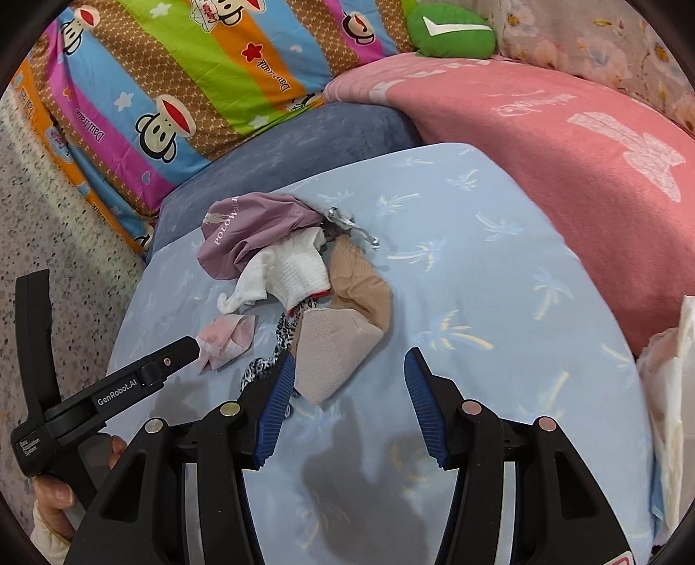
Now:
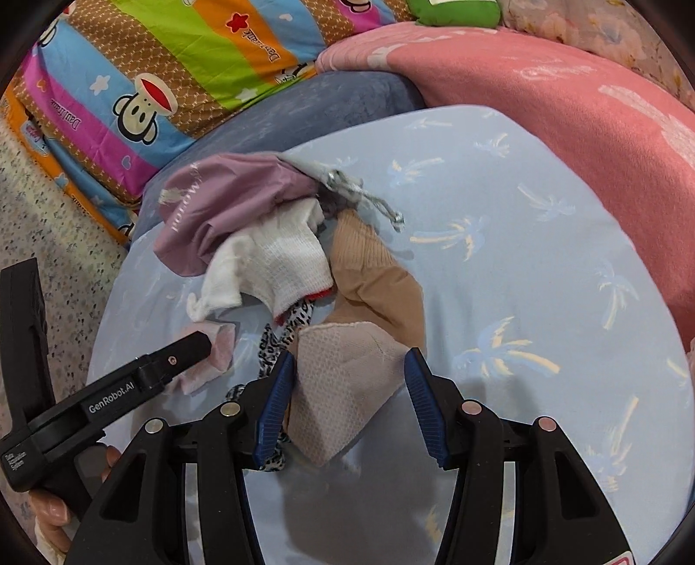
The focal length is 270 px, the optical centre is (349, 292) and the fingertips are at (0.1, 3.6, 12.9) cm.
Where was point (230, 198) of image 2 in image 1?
[260, 224]
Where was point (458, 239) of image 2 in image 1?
[422, 256]
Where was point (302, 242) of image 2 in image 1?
[309, 257]
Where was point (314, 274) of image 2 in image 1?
[317, 279]
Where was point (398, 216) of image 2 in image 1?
[375, 240]
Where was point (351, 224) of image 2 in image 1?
[345, 245]
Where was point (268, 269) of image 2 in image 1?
[285, 275]
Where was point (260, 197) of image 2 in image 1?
[282, 225]
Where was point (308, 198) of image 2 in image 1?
[314, 226]
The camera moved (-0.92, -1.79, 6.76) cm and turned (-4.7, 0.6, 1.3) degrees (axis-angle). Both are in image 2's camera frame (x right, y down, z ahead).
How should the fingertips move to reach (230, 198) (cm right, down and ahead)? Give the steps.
Match in image 1: (260, 224)
Lens distortion: too large to triangulate
Estimated depth ≈ 13.4 cm
Right of the camera ≈ -6.7 cm
Down from the camera ≈ -5.3 cm
Offset = (right, down, depth) − fingertips = (-6.7, -5.3, 13.4) − (0.1, 3.6, 12.9) = (-6.8, -8.9, 0.5) cm
Would the fingertips close on that exact spot? no
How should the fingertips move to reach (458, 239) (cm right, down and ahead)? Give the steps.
Match in image 1: (422, 256)
Lens distortion: too large to triangulate
Estimated depth ≈ 16.6 cm
Right of the camera ≈ 7.2 cm
Down from the camera ≈ -3.5 cm
Offset = (right, down, depth) − fingertips = (7.2, -3.5, 16.6) − (0.1, 3.6, 12.9) = (7.1, -7.1, 3.7) cm
Would the fingertips close on that exact spot? no
